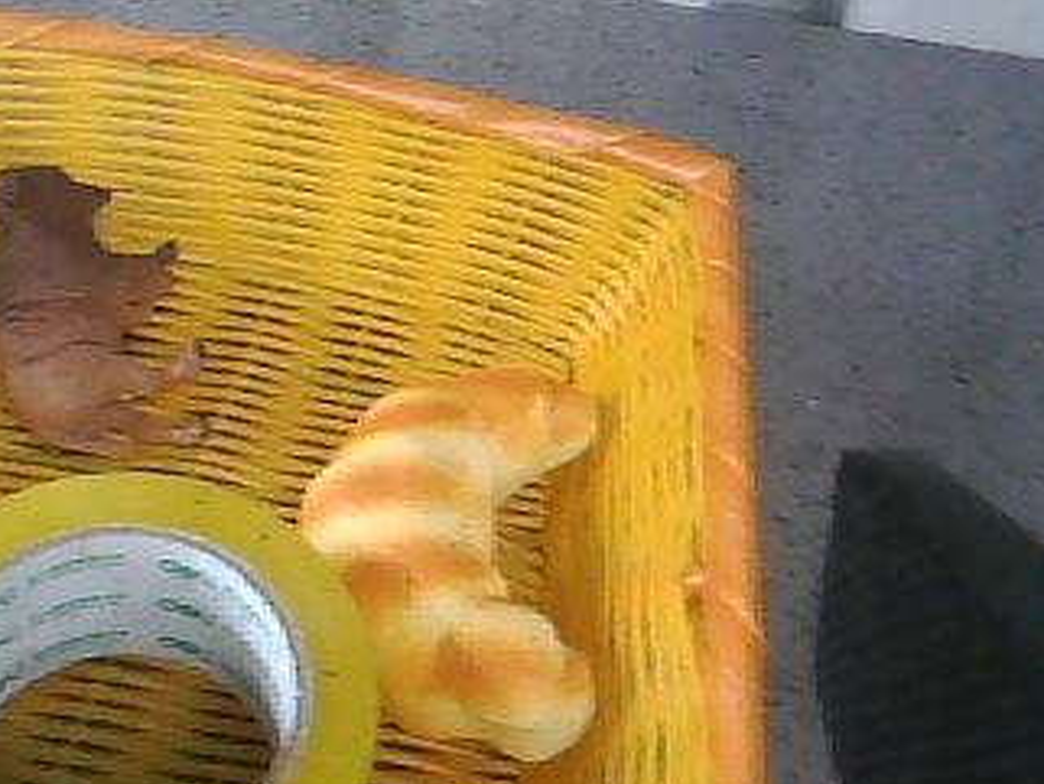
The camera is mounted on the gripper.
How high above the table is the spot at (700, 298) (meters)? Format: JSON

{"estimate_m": 0.060}

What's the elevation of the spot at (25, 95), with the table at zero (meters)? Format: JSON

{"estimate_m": 0.055}

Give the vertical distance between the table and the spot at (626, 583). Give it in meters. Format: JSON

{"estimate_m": 0.039}

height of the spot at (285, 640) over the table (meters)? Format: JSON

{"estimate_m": 0.061}

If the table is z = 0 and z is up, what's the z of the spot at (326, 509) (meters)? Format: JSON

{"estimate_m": 0.043}

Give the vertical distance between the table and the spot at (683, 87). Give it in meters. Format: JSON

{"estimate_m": 0.000}

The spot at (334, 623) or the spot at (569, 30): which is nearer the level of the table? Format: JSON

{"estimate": "spot at (569, 30)"}

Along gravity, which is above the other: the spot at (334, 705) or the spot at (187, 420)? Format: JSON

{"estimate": "spot at (334, 705)"}

